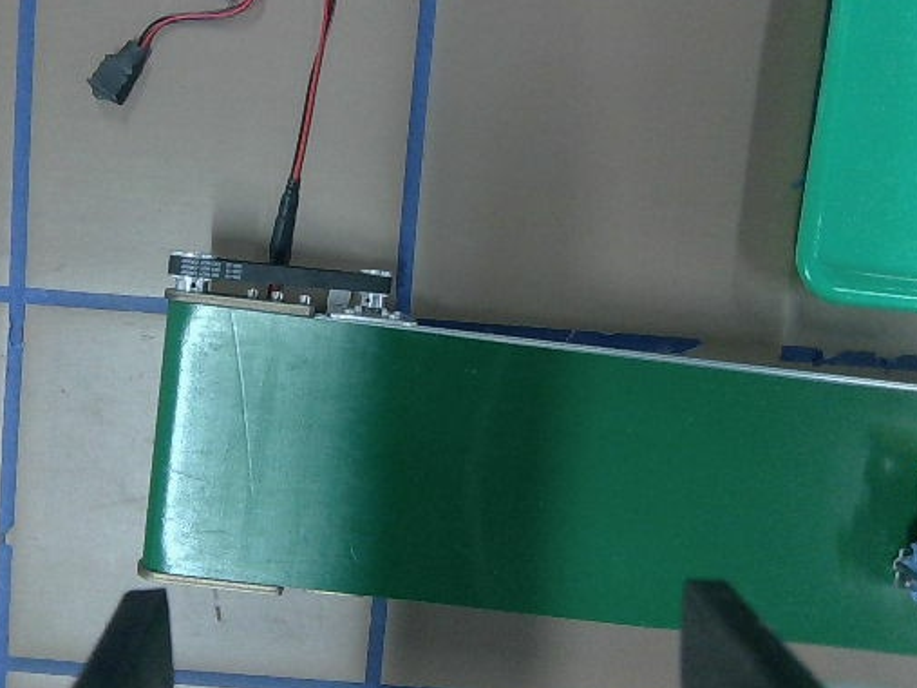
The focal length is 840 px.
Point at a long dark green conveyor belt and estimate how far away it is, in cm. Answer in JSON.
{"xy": [335, 457], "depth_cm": 45.4}
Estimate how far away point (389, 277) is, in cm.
48.1
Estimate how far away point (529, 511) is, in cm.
45.6
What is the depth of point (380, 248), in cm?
51.9
